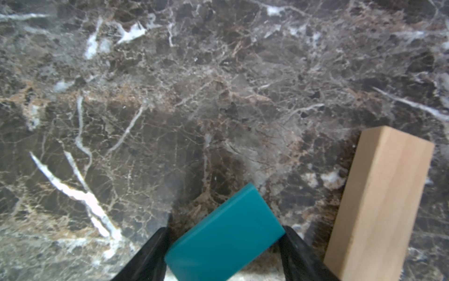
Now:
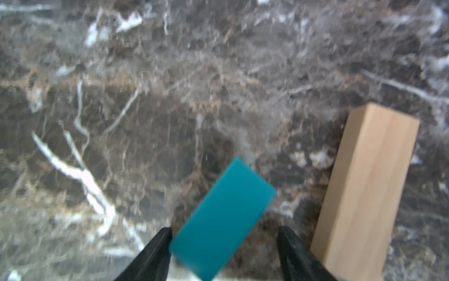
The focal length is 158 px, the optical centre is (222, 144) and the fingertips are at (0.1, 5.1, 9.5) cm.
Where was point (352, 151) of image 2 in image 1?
[366, 175]
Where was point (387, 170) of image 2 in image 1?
[402, 195]
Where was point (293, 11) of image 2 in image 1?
[305, 23]
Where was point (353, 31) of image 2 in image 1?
[366, 46]
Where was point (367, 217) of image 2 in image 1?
[382, 243]
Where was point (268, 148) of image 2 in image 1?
[279, 168]
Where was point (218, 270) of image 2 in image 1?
out of view
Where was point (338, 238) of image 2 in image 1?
[352, 263]
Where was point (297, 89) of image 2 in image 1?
[309, 107]
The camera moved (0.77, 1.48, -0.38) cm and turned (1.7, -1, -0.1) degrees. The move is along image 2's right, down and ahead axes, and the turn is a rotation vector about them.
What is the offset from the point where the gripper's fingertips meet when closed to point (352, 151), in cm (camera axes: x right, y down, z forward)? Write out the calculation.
In image 1: (366, 175)
Lens distortion: small
With the camera's turn undone = (366, 175) rotated by (-1.7, 1, 0.1) degrees = (372, 181)
Disparity in y = 181 − 151 = 30 px
Pixels from centre = 181 − 144 = 37 px
Depth = (focal length × move down − pixels from centre × move ahead) / disparity = (158 × 1.48 − 37 × (-0.38)) / 30 = (233.84 − (-14.06)) / 30 = 247.9 / 30 = 8.3 cm
Right of the camera = (x − centre x) × depth / focal length = (352 − 222) × 8.3 / 158 = 6.8 cm
Down from the camera = (y − centre y) × depth / focal length = (151 − 144) × 8.3 / 158 = 0.4 cm
From the fingertips = (right, down, depth) − fingertips = (6.8, 0.4, 8.3) − (0.1, 5.1, 9.5) = (6.7, -4.7, -1.2) cm
Between the fingers? no
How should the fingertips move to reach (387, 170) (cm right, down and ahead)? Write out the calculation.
In image 1: (402, 195)
Lens distortion: small
With the camera's turn undone = (402, 195) rotated by (-1.7, 1, 0.1) degrees = (410, 202)
Disparity in y = 202 − 170 = 32 px
Pixels from centre = 202 − 144 = 58 px
Depth = (focal length × move down − pixels from centre × move ahead) / disparity = (158 × 1.48 − 58 × (-0.38)) / 32 = (233.84 − (-22.04)) / 32 = 255.88 / 32 = 8.0 cm
Right of the camera = (x − centre x) × depth / focal length = (387 − 222) × 8.0 / 158 = 8.4 cm
Down from the camera = (y − centre y) × depth / focal length = (170 − 144) × 8.0 / 158 = 1.3 cm
From the fingertips = (right, down, depth) − fingertips = (8.4, 1.3, 8.0) − (0.1, 5.1, 9.5) = (8.3, -3.8, -1.5) cm
Between the fingers? no
